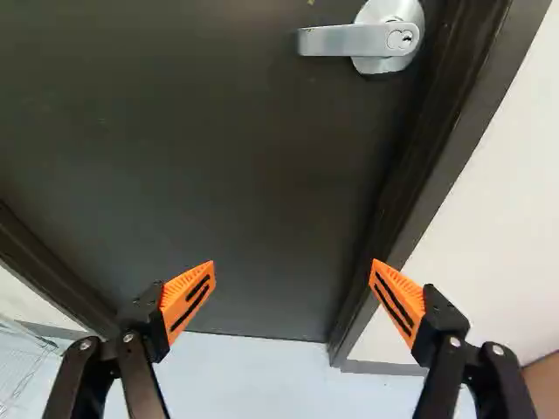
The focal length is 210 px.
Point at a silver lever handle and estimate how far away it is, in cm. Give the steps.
Position in the image: (390, 38)
Opposite edges: (298, 39), (418, 39)
Apparent size = 418 - 298 = 120 px
True size ≈ 12.7 cm
Depth = focal length × true size / apparent size = 210 × 12.7 / 120 = 22.2 cm
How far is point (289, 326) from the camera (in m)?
0.756
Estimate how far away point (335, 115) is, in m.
0.295
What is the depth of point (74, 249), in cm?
54.4
